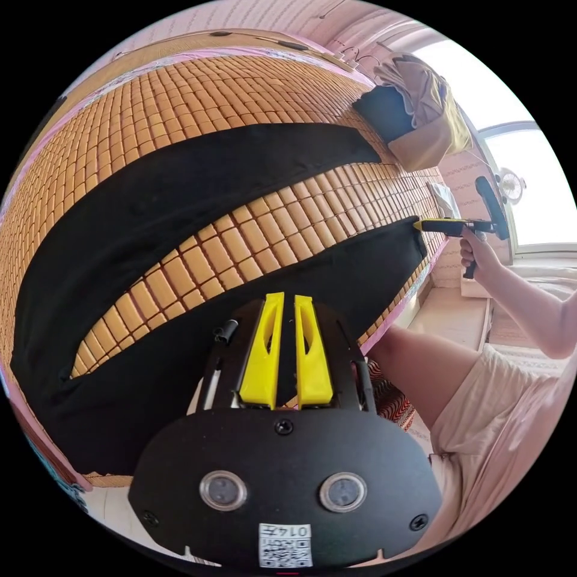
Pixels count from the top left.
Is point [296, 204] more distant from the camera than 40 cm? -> No
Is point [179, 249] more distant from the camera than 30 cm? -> No
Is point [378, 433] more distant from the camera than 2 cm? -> Yes
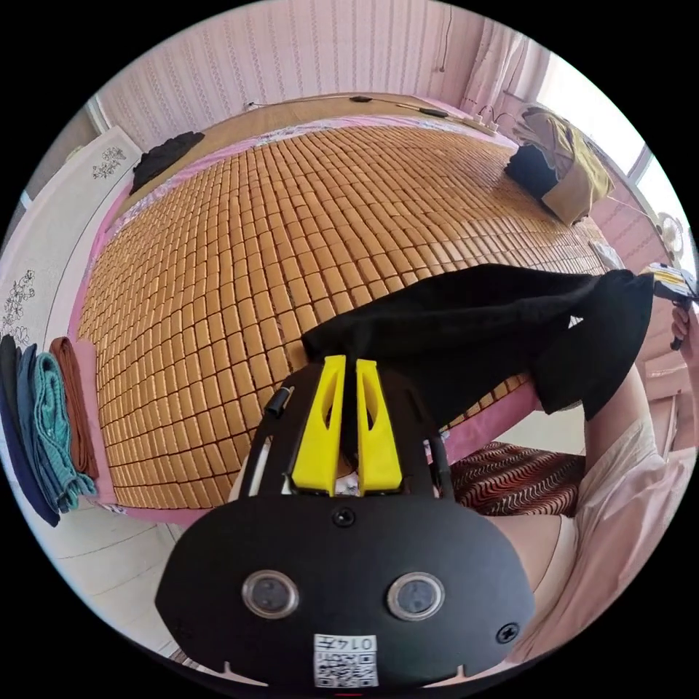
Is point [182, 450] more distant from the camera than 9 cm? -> Yes
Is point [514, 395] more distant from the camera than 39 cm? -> No
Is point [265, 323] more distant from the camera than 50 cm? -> No
